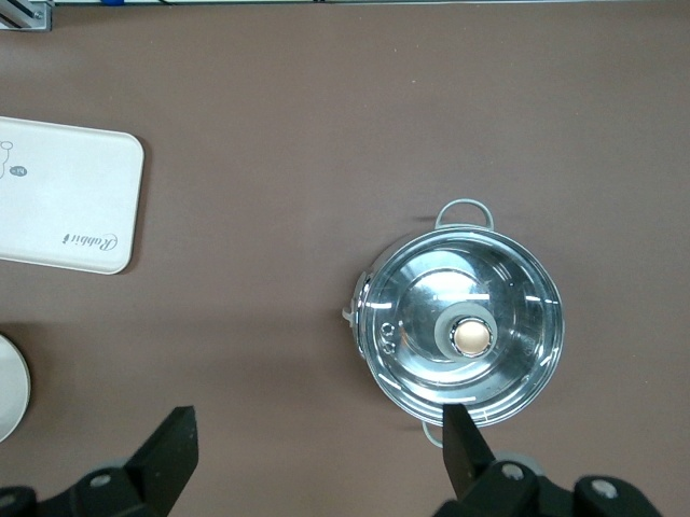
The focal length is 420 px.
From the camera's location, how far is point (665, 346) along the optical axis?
613mm

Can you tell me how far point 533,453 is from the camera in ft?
2.05

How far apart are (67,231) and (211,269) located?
0.23 m

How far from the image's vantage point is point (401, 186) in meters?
0.63

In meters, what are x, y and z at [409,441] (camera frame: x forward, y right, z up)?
(0.632, 0.093, -0.275)

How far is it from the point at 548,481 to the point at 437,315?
478 mm

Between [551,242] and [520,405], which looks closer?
[520,405]

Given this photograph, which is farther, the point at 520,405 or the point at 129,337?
the point at 129,337

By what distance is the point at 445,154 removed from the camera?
24.57 inches

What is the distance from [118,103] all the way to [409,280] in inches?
20.67

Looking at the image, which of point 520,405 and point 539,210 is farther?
point 539,210

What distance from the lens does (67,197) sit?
25.33 inches

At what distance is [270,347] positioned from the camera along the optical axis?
640mm

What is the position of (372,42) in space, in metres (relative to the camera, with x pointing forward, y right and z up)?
(0.627, 0.037, 0.329)

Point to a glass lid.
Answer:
[464,334]

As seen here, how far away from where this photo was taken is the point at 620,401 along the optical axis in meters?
0.62

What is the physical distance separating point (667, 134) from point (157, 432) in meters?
0.75

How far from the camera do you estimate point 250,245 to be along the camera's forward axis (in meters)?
0.64
